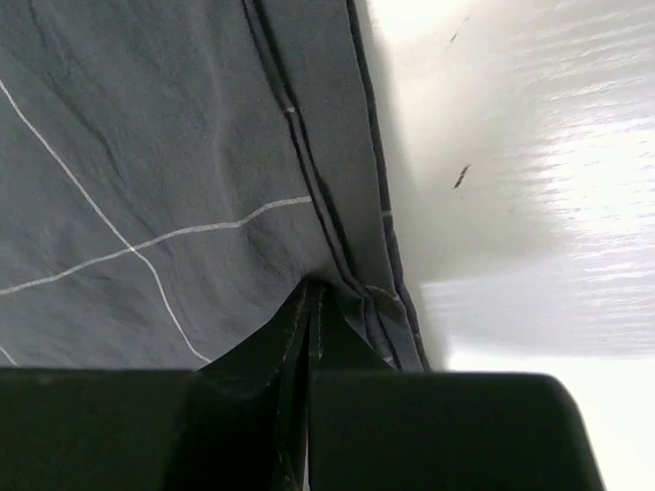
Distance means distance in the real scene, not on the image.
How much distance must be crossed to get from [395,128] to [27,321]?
18.5 centimetres

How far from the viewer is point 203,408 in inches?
1.48

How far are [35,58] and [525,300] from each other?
0.516ft

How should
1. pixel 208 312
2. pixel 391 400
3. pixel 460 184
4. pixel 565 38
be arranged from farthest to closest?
pixel 208 312 → pixel 460 184 → pixel 565 38 → pixel 391 400

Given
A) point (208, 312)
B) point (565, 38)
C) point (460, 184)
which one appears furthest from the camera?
point (208, 312)

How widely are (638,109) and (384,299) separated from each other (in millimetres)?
81

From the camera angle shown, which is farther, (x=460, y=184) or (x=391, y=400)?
(x=460, y=184)

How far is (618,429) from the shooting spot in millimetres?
155

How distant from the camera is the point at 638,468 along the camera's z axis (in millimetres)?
165

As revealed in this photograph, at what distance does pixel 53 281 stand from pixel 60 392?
170 mm

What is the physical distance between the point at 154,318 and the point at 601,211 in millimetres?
156

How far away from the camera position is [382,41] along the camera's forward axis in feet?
0.329

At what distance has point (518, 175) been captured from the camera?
4.40 inches

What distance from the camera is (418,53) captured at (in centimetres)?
10.0

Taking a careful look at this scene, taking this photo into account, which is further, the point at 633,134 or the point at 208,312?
the point at 208,312

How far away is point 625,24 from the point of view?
0.292 ft

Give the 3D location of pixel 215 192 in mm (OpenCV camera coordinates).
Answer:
(-33, -16, 135)

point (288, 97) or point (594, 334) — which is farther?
point (594, 334)

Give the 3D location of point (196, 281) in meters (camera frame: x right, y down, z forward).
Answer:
(-0.046, 0.012, 0.159)

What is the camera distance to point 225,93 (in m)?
0.115

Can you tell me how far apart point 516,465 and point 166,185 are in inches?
5.10

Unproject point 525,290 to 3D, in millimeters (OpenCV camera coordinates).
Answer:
(57, 13, 131)

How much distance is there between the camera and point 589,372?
143 millimetres
